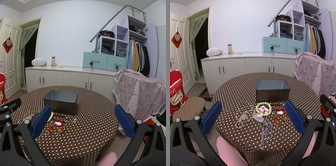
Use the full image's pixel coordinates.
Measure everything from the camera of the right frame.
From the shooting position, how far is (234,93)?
387 millimetres

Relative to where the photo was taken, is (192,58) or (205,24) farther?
(192,58)

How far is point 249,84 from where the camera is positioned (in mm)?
461

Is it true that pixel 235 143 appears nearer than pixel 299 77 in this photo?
Yes

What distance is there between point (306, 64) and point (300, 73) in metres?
0.205

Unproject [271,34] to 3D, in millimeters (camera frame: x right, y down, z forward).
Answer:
(339, -865, 1182)

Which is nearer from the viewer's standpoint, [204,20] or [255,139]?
[255,139]

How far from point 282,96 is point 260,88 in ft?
0.330

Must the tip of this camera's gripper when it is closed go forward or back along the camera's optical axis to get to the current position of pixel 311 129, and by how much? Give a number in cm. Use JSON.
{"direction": "back", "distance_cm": 8.6}

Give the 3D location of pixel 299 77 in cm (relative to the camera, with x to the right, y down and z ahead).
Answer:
(73.0, -7.6, 109.6)

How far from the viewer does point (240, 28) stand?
1.236 m

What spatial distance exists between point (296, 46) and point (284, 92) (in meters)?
1.108

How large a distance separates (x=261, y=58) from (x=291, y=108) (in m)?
1.041

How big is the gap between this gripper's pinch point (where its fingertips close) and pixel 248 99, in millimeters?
220

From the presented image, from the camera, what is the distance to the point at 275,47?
1.064m

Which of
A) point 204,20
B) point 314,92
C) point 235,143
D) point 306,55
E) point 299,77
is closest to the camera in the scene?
point 235,143

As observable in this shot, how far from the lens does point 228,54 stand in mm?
1272

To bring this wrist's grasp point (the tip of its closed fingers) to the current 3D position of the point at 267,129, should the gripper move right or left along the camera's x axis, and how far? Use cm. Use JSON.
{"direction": "right", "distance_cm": 4.4}

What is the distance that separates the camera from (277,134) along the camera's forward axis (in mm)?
191

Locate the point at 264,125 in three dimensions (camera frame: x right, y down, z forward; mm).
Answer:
(34, 135, 224)

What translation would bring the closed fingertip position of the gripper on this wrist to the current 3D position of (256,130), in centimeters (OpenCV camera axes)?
(1.0, 11.7, 7.5)

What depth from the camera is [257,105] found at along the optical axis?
0.981 feet

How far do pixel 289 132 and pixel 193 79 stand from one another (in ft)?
8.112

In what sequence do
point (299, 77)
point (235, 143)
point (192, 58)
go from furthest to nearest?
point (192, 58) → point (299, 77) → point (235, 143)

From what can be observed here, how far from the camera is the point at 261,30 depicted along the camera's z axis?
1.241 meters

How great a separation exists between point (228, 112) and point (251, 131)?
11.4cm

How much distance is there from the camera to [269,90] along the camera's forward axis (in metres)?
0.294
